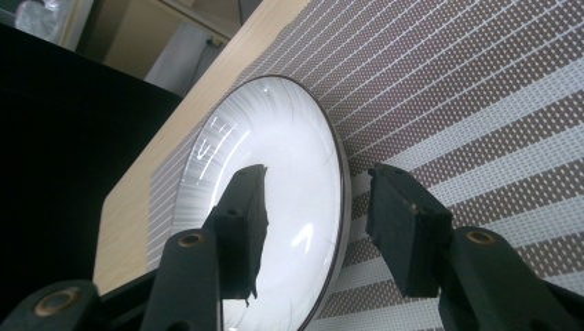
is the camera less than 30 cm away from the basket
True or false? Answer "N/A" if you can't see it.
N/A
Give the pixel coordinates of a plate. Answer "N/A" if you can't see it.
(x=276, y=151)
